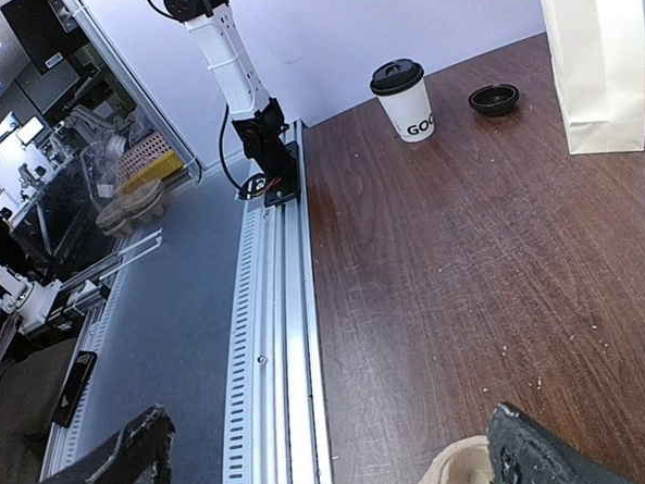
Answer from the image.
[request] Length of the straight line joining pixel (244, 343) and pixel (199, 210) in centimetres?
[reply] The vector from pixel (244, 343) to pixel (199, 210) has a length of 41 centimeters.
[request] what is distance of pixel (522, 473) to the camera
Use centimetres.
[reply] The distance between the lens and pixel (522, 473) is 7 centimeters.
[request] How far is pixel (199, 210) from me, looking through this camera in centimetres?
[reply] Along the camera's viewing axis, pixel (199, 210) is 77 centimeters out.
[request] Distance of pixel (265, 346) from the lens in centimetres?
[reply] From the lens, pixel (265, 346) is about 44 centimeters away.
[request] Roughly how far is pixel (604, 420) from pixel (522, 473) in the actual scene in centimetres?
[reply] Straight-line distance, pixel (604, 420) to pixel (522, 473): 24 centimeters.
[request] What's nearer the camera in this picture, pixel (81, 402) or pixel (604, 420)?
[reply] When pixel (81, 402) and pixel (604, 420) are compared by distance to the camera, the closer is pixel (604, 420).
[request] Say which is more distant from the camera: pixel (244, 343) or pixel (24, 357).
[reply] Measured from the camera, the farther of pixel (244, 343) and pixel (24, 357) is pixel (24, 357).
